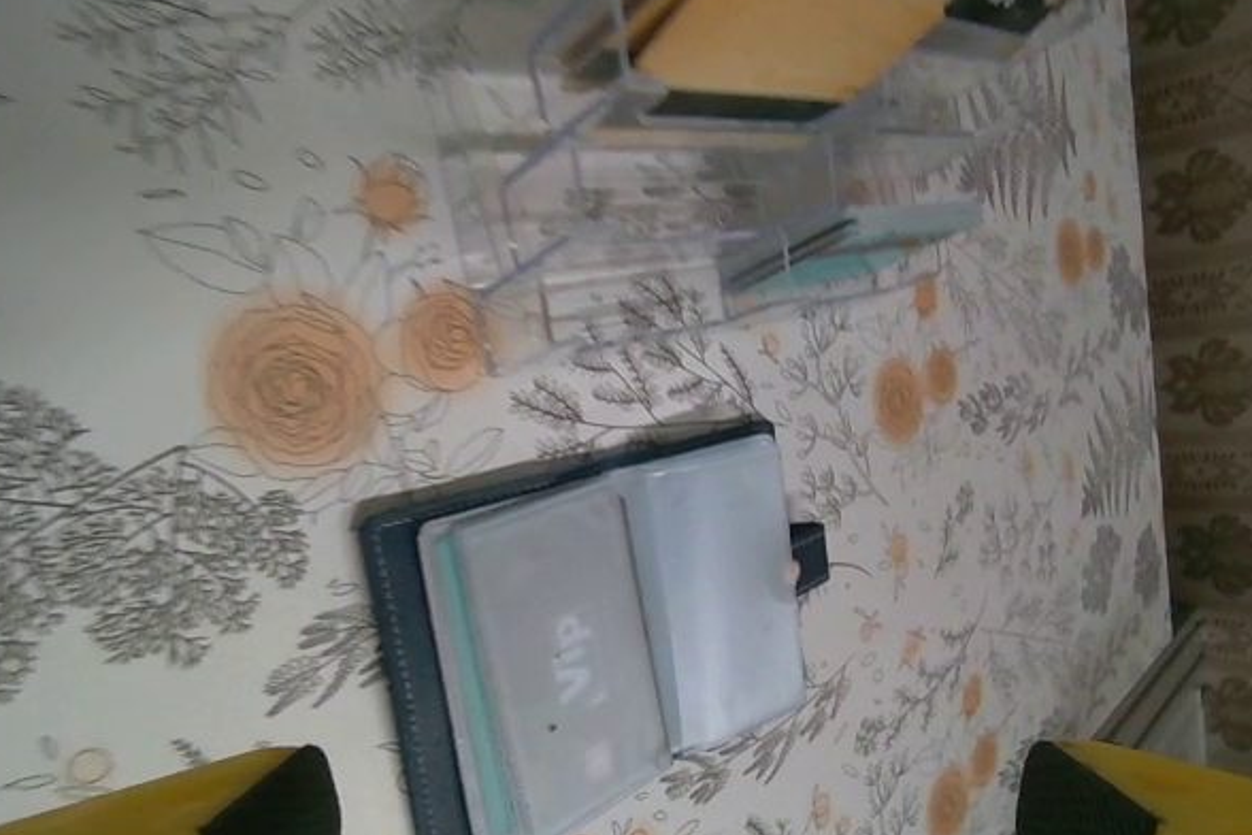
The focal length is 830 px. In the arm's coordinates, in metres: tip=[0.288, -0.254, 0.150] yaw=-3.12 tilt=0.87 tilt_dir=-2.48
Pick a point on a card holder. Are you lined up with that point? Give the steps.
Card holder: pixel (394, 669)
Spot straight below the gripper: (273, 642)
Gap right in the picture ≈ 0.027 m
Gap up in the picture ≈ -0.011 m
Picture right, in the arm's axes = (cos(yaw), sin(yaw)) = (cos(-3.12), sin(-3.12)) = (-1.000, -0.022)
Picture up, in the arm's axes = (-sin(yaw), cos(yaw)) = (0.022, -1.000)
Move = gap right · picture right + gap up · picture up = 0.027 · (-1.000, -0.022) + (-0.011) · (0.022, -1.000) = (-0.027, 0.010) m
Goal = tip + move = (0.288, -0.254) + (-0.027, 0.010) = (0.261, -0.244) m
Distance to move = √((-0.027)² + 0.010²) = 0.029 m
Lined up (within 0.02 m)? 0.029 ≥ 0.02, so no
